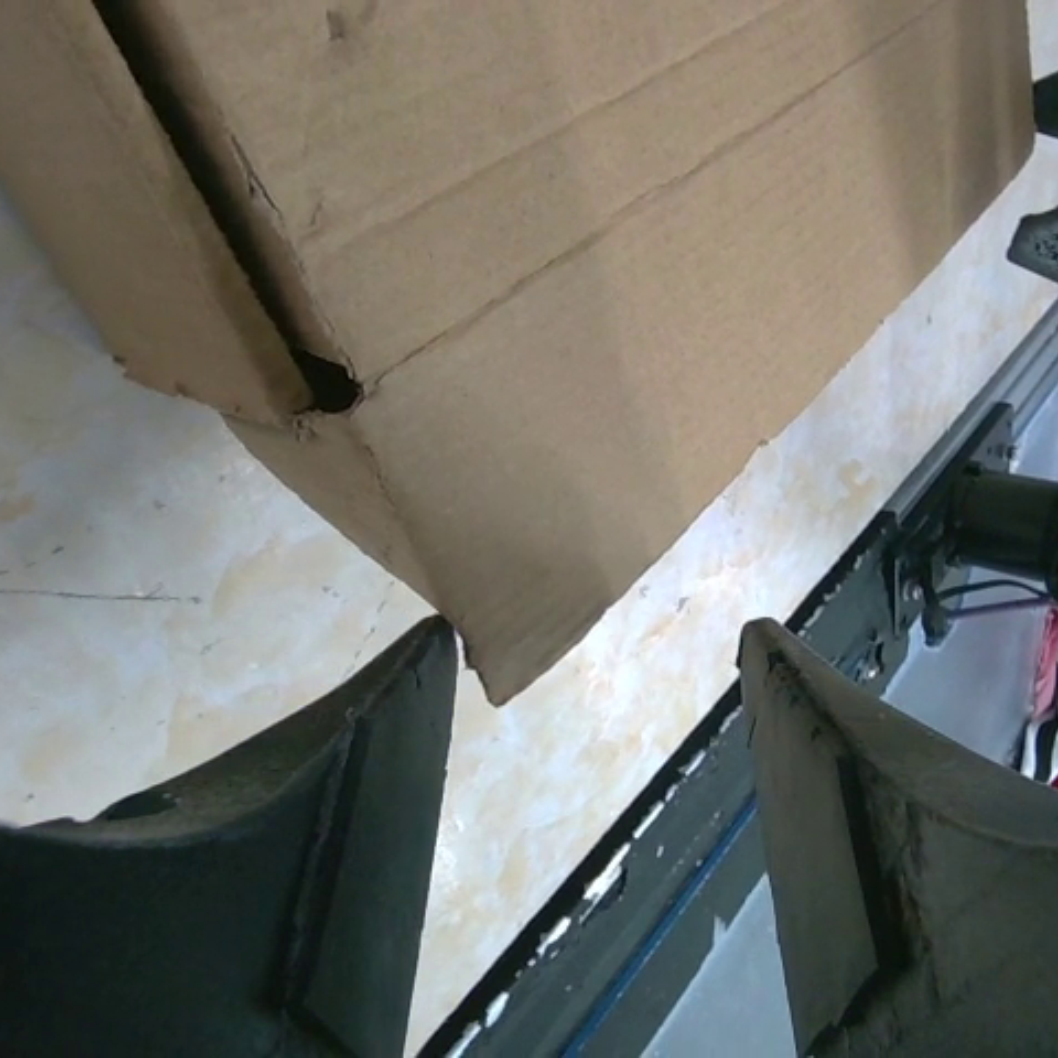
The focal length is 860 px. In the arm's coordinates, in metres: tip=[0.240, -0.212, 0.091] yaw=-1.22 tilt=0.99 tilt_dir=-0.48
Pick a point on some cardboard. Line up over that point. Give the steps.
Cardboard: at (580, 236)
Spot straight below the gripper: (346, 550)
Gap right in the picture ≈ -0.004 m
Gap up in the picture ≈ 0.067 m
Picture right, in the arm's axes = (cos(yaw), sin(yaw)) = (cos(-1.22), sin(-1.22)) = (0.344, -0.939)
Picture up, in the arm's axes = (-sin(yaw), cos(yaw)) = (0.939, 0.344)
Move = gap right * picture right + gap up * picture up = -0.004 * (0.344, -0.939) + 0.067 * (0.939, 0.344) = (0.062, 0.027) m
Target = tip + move = (0.240, -0.212) + (0.062, 0.027) = (0.302, -0.185) m
Distance to move = sqrt(0.062^2 + 0.027^2) = 0.068 m
Lined up before the move (within 0.02 m)? 0.068 >= 0.02, so no
